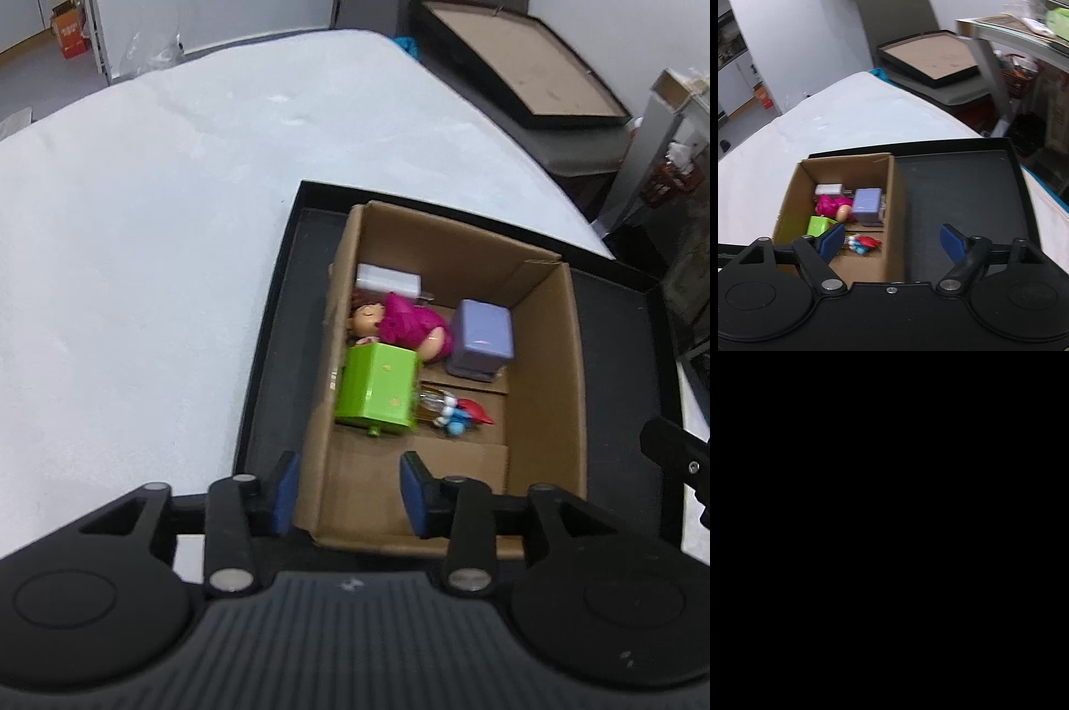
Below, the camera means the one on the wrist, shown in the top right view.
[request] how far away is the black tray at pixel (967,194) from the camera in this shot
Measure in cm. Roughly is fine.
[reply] 31 centimeters
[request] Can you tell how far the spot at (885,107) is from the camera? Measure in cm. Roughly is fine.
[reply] 51 centimeters
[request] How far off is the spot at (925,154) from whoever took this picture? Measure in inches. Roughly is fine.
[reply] 15 inches
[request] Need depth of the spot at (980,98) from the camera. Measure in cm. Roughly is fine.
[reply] 55 centimeters
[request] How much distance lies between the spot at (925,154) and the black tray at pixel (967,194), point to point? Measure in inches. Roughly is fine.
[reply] 4 inches
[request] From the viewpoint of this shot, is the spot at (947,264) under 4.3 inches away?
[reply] nope
